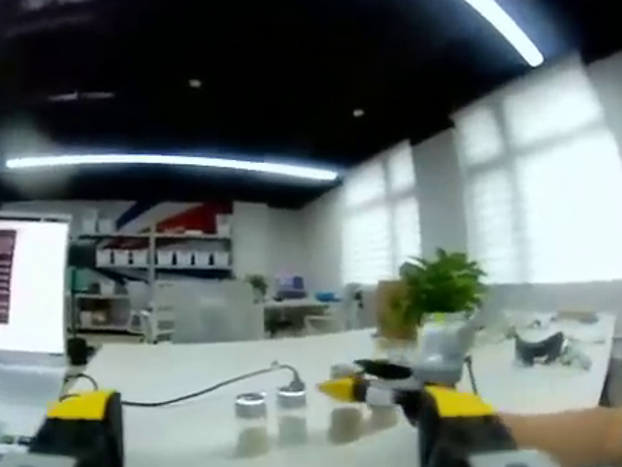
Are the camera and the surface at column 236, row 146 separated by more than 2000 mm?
Yes
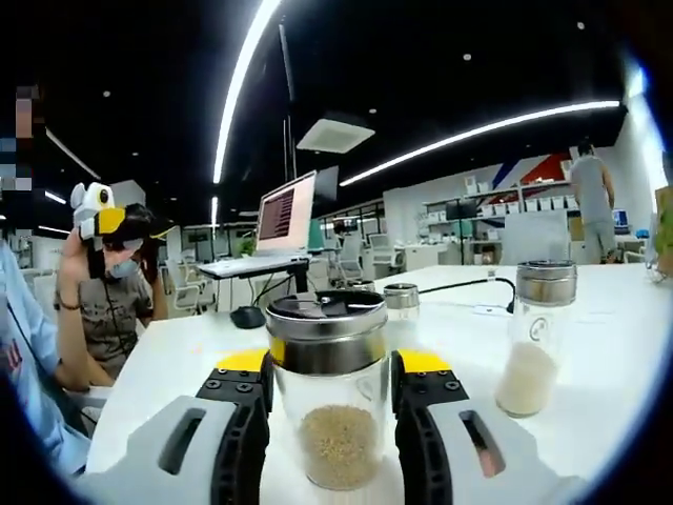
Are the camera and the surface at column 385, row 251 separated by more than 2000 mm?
Yes
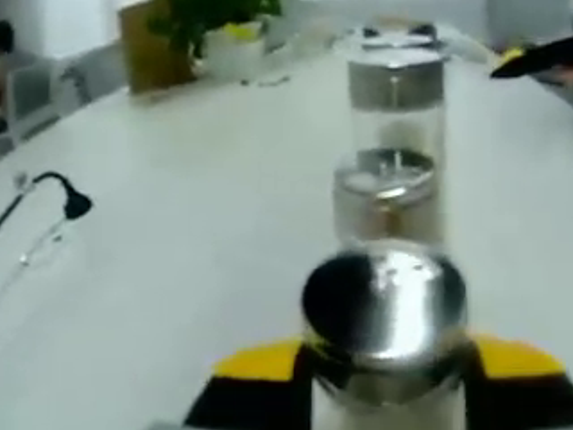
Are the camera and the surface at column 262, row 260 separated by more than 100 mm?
Yes
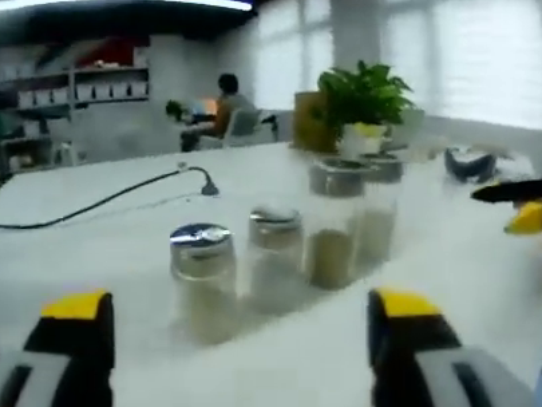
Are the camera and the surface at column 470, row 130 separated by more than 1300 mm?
Yes
